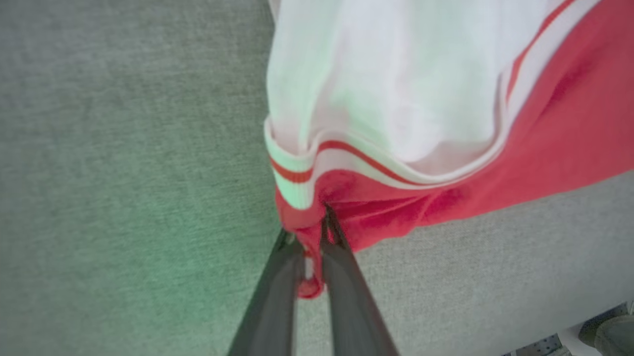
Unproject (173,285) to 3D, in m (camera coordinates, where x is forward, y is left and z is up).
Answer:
(0.113, 0.066, -0.053)

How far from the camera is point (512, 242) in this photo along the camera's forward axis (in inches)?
5.34

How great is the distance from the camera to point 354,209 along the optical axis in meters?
0.104

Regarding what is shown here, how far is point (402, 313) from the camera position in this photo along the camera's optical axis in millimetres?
139

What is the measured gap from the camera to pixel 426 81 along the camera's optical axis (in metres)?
0.091

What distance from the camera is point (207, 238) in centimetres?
10.9

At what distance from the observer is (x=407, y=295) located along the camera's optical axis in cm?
13.6

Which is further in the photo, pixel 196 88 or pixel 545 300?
pixel 545 300

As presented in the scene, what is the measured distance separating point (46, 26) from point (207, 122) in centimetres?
5.8

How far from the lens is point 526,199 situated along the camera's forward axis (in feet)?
0.407

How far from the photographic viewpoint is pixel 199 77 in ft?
0.297

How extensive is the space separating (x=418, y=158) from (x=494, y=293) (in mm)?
115

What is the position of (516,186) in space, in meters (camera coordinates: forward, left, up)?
(0.114, -0.098, -0.007)

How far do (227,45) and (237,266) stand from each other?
95mm

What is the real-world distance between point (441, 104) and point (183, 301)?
0.146m

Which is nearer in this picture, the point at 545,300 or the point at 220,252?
the point at 220,252

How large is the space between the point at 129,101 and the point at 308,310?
4.79 inches

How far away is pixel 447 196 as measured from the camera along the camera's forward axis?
0.372 ft

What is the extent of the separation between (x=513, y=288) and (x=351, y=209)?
0.131 metres

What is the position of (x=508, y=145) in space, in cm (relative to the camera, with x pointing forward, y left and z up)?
(10.7, -8.9, 1.2)

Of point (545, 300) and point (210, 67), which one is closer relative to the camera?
point (210, 67)
